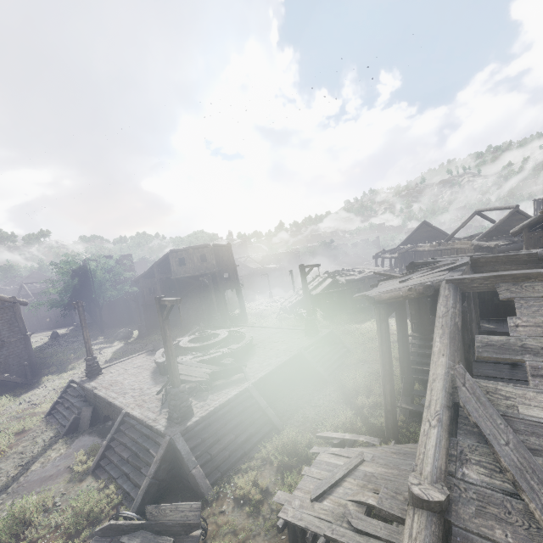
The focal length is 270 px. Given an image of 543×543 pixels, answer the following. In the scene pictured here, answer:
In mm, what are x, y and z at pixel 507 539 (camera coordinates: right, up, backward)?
(3143, -3561, -3611)

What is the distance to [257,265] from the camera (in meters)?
70.0

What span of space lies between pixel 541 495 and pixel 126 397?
14.6m

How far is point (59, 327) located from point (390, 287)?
186 feet

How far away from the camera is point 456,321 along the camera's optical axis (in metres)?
6.68

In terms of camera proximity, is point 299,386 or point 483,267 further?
point 299,386

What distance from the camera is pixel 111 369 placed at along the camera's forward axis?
58.2 feet

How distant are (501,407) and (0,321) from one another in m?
31.5

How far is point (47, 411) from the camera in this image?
52.4ft

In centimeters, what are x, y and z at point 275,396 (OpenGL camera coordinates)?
(20, -647, -1403)

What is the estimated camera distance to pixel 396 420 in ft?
30.9

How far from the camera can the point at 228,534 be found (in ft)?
23.6

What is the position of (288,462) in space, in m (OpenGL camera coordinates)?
(0.61, -6.67, -9.46)

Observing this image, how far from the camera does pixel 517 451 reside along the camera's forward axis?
419cm

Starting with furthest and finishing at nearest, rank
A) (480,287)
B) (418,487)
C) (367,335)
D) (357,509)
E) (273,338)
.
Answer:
(367,335) → (273,338) → (480,287) → (357,509) → (418,487)

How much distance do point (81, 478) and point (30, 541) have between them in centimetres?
227

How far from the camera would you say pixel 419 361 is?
1178cm

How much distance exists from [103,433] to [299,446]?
990 centimetres

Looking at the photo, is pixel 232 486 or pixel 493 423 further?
pixel 232 486

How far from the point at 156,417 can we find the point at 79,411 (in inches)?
268

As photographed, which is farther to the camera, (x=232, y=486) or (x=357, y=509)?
(x=232, y=486)

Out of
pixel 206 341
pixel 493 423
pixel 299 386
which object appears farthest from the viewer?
pixel 206 341

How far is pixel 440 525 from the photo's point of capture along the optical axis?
396cm
